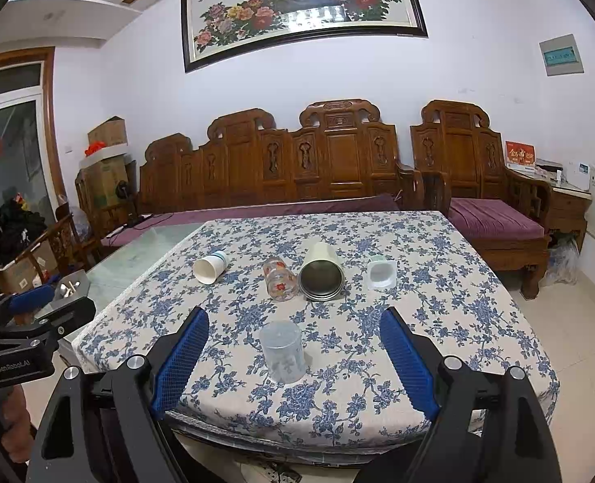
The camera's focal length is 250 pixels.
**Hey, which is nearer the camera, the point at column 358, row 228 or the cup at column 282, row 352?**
the cup at column 282, row 352

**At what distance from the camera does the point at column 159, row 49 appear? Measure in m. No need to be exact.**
roughly 1.45 m

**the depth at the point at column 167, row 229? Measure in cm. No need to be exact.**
roughly 108 cm

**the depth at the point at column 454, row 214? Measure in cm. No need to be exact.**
roughly 102 cm

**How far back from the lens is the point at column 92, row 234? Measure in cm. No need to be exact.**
roughly 154 cm

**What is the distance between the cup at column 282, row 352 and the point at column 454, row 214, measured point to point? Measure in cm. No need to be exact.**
roughly 108 cm

